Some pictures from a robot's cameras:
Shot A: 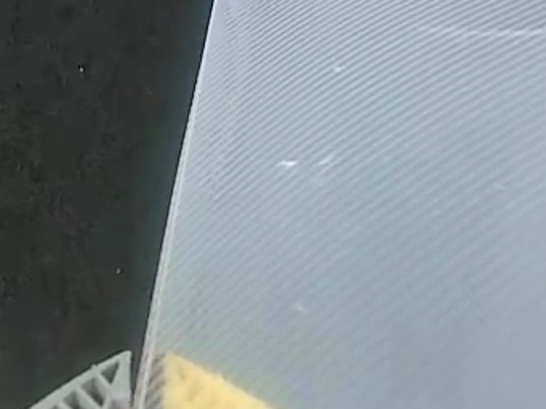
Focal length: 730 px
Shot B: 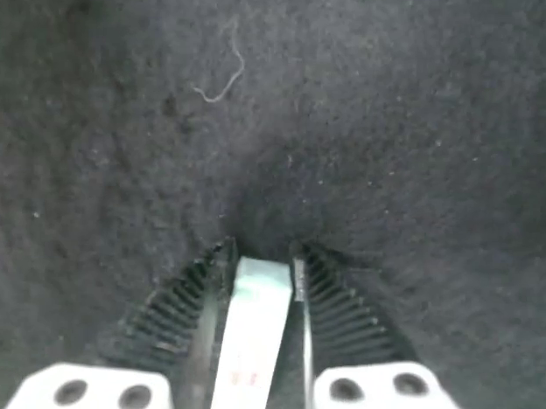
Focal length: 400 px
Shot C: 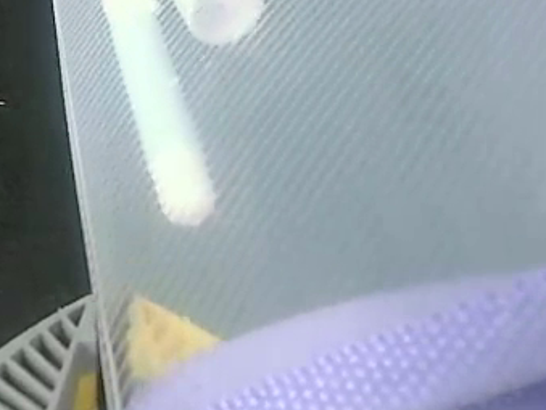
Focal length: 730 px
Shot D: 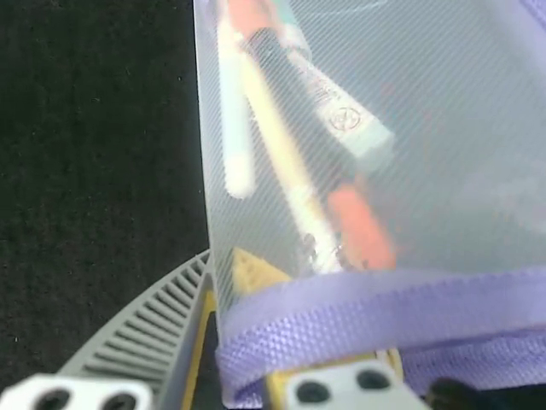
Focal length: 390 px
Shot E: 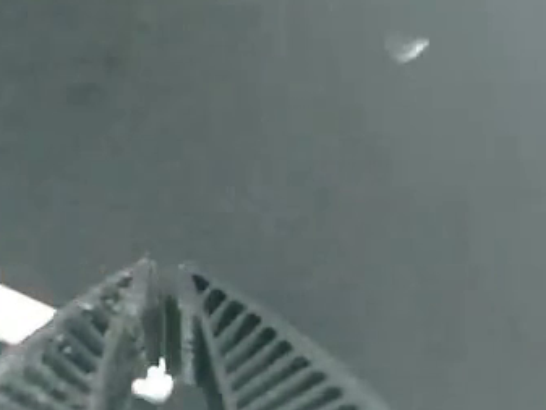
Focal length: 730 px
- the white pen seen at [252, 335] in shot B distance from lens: 0.126 metres.
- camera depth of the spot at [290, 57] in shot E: 0.312 metres.
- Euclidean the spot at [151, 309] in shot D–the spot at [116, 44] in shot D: 0.180 metres.
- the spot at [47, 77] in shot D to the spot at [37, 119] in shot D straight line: 0.025 metres.
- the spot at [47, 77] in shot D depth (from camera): 0.227 metres.
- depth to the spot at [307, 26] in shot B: 0.114 metres.
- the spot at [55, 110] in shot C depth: 0.239 metres.
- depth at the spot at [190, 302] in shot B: 0.103 metres.
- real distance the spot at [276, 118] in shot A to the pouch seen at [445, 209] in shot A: 0.056 metres.
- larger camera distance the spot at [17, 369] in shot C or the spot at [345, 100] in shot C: The spot at [345, 100] in shot C.
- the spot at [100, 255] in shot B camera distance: 0.147 metres.
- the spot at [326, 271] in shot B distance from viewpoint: 0.114 metres.
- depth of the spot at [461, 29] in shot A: 0.218 metres.
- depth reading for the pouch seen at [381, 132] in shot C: 0.184 metres.
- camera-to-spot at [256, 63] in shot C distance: 0.191 metres.
